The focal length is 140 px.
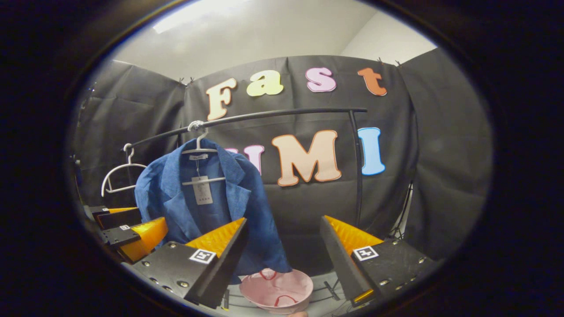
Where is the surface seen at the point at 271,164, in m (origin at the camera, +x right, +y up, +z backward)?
(-0.068, -0.013, -0.791)

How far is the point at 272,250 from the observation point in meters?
0.449

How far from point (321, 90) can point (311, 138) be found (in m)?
0.363

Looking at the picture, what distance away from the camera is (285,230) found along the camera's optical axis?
0.770m

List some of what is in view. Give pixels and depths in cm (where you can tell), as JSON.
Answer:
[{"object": "blue jacket", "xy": [207, 207], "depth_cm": 36.5}, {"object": "black rail", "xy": [282, 112], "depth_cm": 37.4}, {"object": "pink hamper", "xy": [276, 289]}, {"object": "white hanger", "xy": [200, 151]}]

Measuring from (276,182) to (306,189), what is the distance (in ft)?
0.566

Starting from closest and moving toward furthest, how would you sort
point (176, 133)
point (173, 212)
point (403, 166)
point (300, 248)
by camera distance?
point (173, 212)
point (176, 133)
point (403, 166)
point (300, 248)

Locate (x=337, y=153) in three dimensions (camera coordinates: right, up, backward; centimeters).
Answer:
(29.5, 5.3, -72.1)

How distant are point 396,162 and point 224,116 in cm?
116.6

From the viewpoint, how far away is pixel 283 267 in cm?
44.7

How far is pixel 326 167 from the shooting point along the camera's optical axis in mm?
735

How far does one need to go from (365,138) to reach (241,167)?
0.669 metres

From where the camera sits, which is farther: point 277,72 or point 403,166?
point 277,72

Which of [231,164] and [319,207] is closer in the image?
[231,164]

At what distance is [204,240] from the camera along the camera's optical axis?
85mm

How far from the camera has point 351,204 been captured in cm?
71.0

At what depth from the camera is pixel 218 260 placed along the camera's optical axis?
0.204ft

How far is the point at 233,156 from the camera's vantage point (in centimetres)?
41.2
